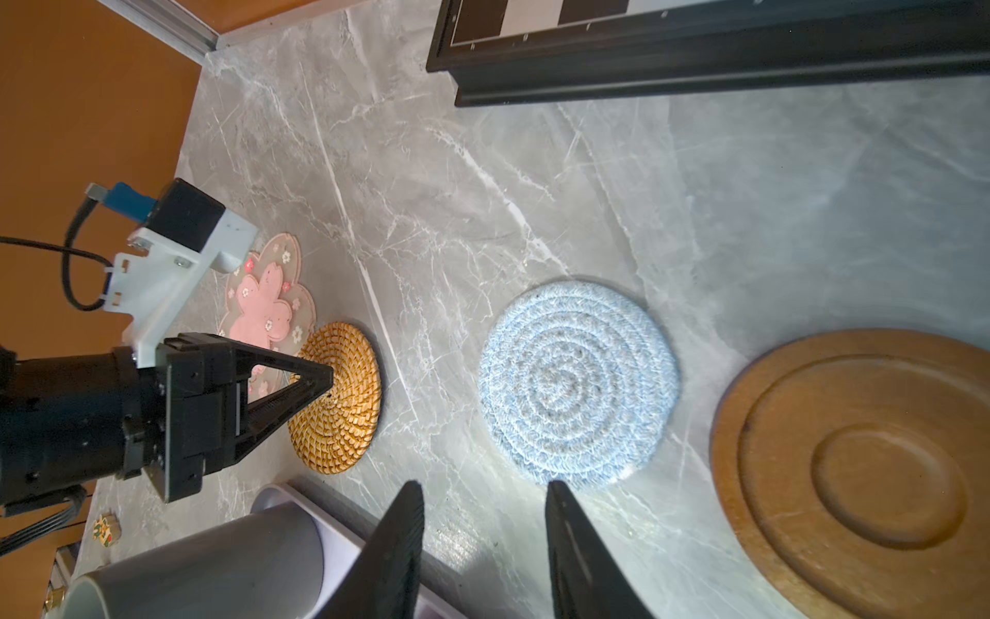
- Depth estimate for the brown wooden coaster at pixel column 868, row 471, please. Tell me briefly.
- 5.2 inches.
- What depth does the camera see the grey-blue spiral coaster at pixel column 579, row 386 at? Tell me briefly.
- That's 7.3 inches.
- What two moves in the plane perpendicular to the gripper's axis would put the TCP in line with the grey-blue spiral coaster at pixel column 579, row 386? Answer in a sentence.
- Move the gripper 2.1 inches to the right and 1.4 inches down.
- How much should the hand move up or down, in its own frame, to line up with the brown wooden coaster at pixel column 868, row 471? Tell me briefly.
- The gripper should go 1.1 inches down.
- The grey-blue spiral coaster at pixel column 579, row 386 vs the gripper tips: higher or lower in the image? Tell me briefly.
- In the image, the grey-blue spiral coaster at pixel column 579, row 386 appears higher than the gripper tips.
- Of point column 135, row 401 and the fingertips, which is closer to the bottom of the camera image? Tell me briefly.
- The fingertips are closer to the bottom edge than point column 135, row 401.
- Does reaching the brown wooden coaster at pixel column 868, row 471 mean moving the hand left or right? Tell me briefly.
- Going by the photo, right.
